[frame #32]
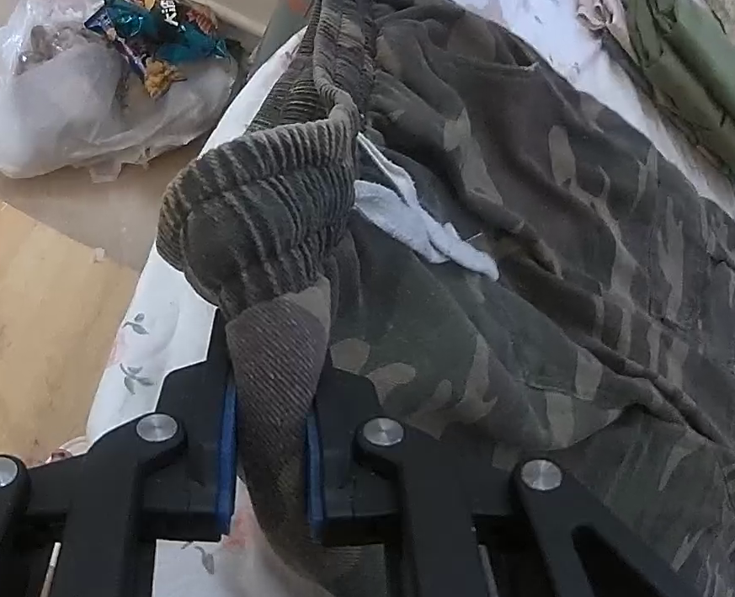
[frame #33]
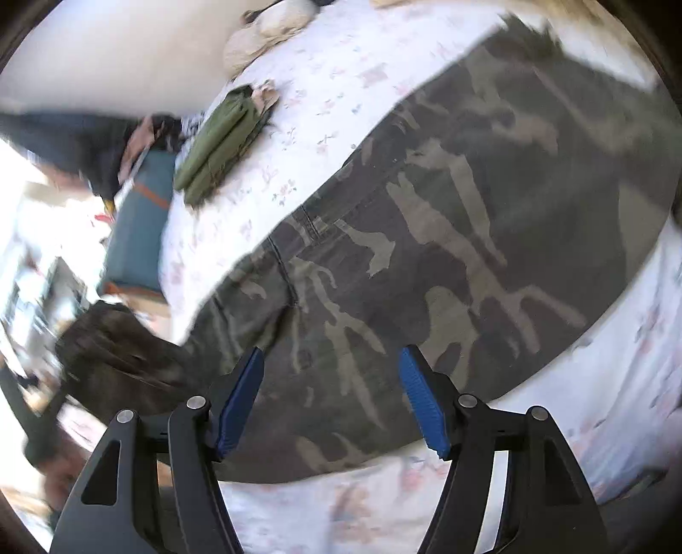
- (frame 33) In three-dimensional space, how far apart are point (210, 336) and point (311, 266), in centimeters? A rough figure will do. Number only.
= 21
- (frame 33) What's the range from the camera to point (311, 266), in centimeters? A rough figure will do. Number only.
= 27
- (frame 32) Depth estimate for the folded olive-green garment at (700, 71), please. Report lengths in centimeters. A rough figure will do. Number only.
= 40
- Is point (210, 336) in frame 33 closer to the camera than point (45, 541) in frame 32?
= no
